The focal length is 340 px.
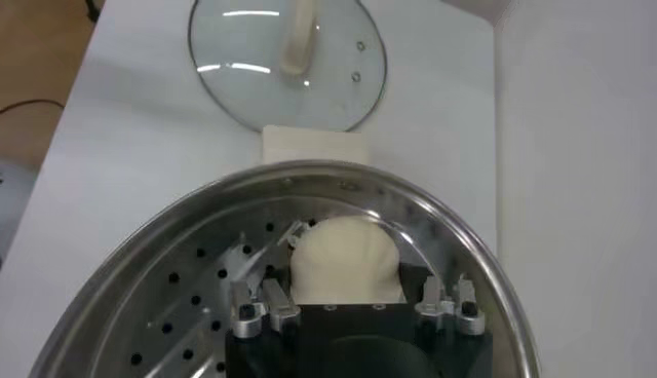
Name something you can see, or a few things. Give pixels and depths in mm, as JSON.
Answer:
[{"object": "steamer", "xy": [154, 277], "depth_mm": 229}]

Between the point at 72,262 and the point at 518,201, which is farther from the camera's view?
the point at 518,201

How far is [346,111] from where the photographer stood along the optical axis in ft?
1.609

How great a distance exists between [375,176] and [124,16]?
1.358 ft

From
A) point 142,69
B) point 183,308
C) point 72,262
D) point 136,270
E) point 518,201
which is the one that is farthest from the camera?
point 518,201

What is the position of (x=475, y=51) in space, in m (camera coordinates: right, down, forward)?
(0.257, -0.255, 0.598)

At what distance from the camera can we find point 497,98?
0.587 m

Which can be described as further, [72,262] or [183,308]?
[72,262]

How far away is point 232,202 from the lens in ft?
0.806

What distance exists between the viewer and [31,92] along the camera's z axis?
1.007 meters

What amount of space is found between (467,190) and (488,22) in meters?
0.345

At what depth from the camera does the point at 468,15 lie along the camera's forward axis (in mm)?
616

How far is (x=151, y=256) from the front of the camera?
8.22 inches

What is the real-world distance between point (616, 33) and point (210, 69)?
523 mm

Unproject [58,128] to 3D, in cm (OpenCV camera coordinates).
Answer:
(-30.7, -7.4, 37.6)

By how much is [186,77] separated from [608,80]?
1.760 feet

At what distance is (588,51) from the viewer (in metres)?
0.455

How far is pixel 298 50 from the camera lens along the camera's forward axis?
1.515 ft
